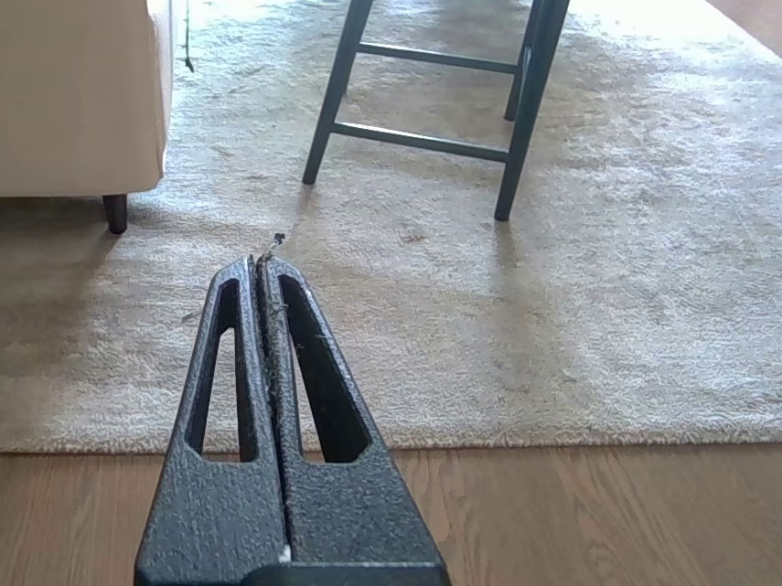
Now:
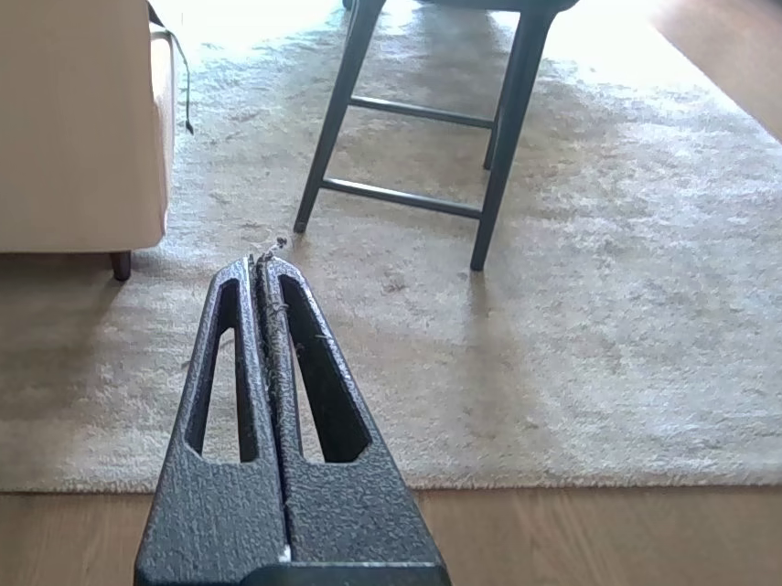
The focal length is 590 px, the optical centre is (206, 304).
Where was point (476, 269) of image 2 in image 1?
[500, 219]
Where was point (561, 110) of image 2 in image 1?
[585, 61]
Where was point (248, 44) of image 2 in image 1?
[252, 2]
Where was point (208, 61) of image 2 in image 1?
[210, 19]
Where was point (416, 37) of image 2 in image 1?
out of view
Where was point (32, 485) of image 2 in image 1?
[16, 445]
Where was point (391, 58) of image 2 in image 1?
[402, 14]
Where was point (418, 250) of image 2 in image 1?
[437, 200]
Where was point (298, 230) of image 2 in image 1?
[307, 182]
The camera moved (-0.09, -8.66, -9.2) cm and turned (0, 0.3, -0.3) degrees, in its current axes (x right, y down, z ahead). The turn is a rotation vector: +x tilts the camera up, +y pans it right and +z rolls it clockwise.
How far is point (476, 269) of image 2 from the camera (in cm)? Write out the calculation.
Match in image 1: (500, 219)
Lens distortion: small
Without the rotation = (500, 219) rotated by (0, -0.3, 0.3) degrees = (497, 221)
Shift in y = 221 - 269 = -48 px
Pixels from centre = 221 - 304 = -83 px
Depth = (focal length * move down - pixels from centre * move ahead) / shift = (590 * (-8.66) - (-83) * (-9.2)) / (-48) = (-5109.4 - 763.6) / (-48) = -5873 / (-48) = 122.4 cm
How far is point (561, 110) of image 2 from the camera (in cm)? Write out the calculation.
Match in image 1: (585, 61)
Lens distortion: small
Without the rotation = (585, 61) rotated by (0, -0.3, 0.3) degrees = (582, 64)
Shift in y = 64 - 110 = -46 px
Pixels from centre = 64 - 304 = -240 px
Depth = (focal length * move down - pixels from centre * move ahead) / shift = (590 * (-8.66) - (-240) * (-9.2)) / (-46) = (-5109.4 - 2208) / (-46) = -7317.4 / (-46) = 159.1 cm
